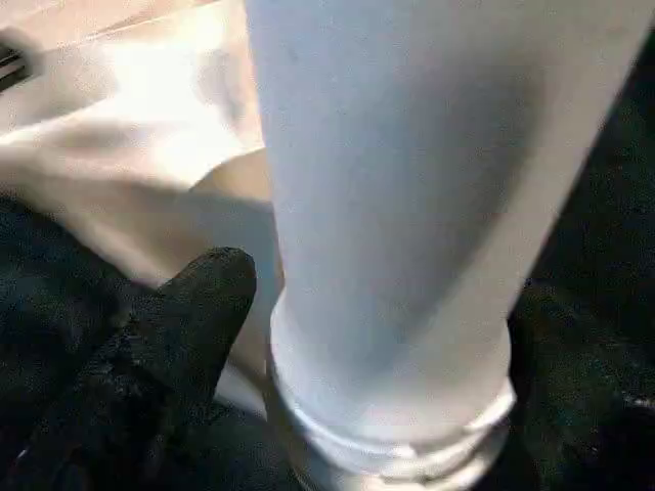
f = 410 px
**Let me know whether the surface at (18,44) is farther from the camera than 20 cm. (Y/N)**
Y

